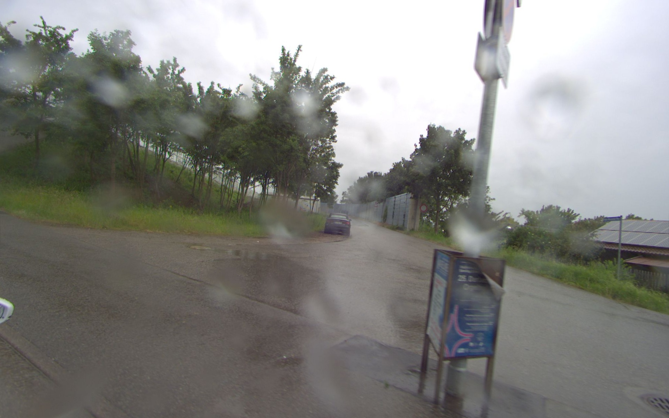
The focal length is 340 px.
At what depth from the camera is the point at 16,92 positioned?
2351cm

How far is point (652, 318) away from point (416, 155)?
91.1ft

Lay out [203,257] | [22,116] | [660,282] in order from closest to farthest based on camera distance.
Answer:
[203,257] < [660,282] < [22,116]

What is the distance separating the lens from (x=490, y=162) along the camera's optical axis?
10.5 feet

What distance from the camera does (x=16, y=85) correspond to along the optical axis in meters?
23.4

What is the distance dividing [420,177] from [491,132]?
28.9 meters

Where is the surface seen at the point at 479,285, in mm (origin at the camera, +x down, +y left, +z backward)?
(581, -1293, -3089)

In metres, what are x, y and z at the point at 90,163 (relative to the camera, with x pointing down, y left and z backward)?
(-4.00, 18.58, -26.04)

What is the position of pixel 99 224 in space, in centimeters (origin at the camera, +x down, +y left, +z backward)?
(22, 834, -1211)

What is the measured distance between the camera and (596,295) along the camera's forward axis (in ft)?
35.9

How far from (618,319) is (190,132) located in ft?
78.8

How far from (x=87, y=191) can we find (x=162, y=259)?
880 inches

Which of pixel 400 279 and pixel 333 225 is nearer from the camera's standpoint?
pixel 400 279

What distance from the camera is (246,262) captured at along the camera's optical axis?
8876mm

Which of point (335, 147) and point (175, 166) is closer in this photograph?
point (335, 147)

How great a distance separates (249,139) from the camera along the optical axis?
18.3m

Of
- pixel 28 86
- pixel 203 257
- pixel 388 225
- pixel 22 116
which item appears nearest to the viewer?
pixel 203 257

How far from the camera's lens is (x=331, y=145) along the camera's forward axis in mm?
32894

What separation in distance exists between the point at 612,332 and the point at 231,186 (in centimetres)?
3573

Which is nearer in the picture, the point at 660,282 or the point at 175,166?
the point at 660,282

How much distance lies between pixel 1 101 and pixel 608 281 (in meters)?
36.0

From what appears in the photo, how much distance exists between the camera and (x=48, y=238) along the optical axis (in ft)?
28.1

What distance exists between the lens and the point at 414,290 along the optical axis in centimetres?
788
